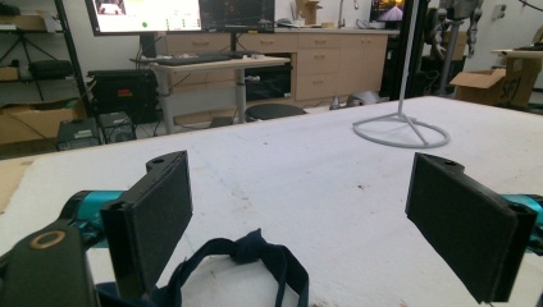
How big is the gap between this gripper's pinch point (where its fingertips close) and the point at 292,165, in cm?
21.0

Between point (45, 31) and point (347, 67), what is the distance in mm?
2885

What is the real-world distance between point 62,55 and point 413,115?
302.7 cm

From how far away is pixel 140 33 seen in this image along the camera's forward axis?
1.490m

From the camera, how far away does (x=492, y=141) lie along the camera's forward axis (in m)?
0.396

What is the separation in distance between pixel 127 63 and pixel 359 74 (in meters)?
2.552

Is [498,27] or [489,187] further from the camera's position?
[498,27]

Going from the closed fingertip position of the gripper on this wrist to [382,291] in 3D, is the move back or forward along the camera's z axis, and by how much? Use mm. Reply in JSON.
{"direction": "forward", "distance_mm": 50}

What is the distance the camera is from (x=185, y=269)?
0.155 m

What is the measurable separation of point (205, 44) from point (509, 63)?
2.307m

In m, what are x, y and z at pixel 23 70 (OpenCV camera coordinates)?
(-1.997, -0.666, 2.222)

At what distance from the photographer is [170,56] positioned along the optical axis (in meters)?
1.577

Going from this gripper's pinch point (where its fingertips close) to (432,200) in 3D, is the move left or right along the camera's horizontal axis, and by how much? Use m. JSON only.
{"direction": "right", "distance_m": 0.041}

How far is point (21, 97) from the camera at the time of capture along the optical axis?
2298 mm

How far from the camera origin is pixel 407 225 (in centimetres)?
22.0

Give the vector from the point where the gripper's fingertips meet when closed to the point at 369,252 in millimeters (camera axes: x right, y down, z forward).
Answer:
(58, 61, 79)

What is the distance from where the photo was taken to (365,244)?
20.0 cm

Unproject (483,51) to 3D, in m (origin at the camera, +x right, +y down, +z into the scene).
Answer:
(2.854, -1.376, 3.718)

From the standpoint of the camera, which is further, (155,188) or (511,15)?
(511,15)

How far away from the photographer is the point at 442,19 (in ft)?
10.288

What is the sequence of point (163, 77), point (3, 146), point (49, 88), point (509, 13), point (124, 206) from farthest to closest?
point (509, 13) > point (49, 88) > point (3, 146) > point (163, 77) > point (124, 206)

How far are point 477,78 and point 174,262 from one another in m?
2.491

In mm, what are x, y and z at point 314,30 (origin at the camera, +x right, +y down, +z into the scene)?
(439, -1276, 2858)

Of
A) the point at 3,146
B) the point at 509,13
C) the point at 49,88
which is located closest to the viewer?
the point at 3,146

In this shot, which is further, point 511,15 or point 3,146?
point 511,15

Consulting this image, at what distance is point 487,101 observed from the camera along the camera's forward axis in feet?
6.578

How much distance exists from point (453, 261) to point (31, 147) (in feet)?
8.359
